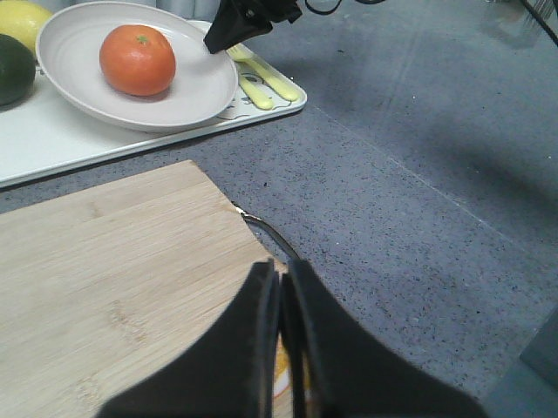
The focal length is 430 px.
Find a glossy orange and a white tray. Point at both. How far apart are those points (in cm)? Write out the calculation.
Glossy orange: at (136, 56), depth ≈ 41.0 cm
White tray: at (49, 138), depth ≈ 40.2 cm
Difference in the image plane ≈ 11.2 cm
Depth difference = 41.0 - 40.2 = 0.8 cm
Total distance = √(difference in the image plane² + depth difference²) = √(11.2² + 0.8²) = 11.2 cm
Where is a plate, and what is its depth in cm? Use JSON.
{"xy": [202, 91], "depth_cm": 48.6}
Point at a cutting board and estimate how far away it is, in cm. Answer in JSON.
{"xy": [119, 270], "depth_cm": 29.3}
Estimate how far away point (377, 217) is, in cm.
40.1
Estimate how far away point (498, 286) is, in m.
0.360
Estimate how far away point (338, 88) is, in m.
0.594
